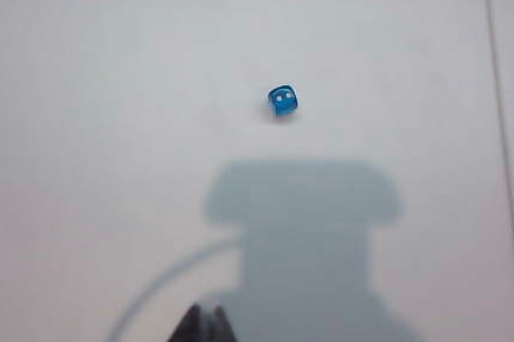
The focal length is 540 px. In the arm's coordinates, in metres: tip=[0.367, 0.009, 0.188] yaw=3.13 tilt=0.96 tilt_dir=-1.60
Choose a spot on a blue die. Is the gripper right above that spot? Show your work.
Blue die: pixel (282, 98)
Going straight down, the gripper lands at: (224, 322)
Error right in the image: about 0.023 m
Error up in the image: about 0.098 m
Image right, in the arm's axes = (cos(yaw), sin(yaw)) = (cos(3.13), sin(3.13)) = (-1.000, 0.012)
Image up, in the arm's axes = (-sin(yaw), cos(yaw)) = (-0.012, -1.000)
Move = error right * image right + error up * image up = 0.023 * (-1.000, 0.012) + 0.098 * (-0.012, -1.000) = (-0.024, -0.098) m
Target = tip + move = (0.367, 0.009) + (-0.024, -0.098) = (0.343, -0.089) m
Length of the move = sqrt((-0.024)^2 + (-0.098)^2) = 0.101 m
Lined up (within 0.02 m)? 0.101 >= 0.02, so no
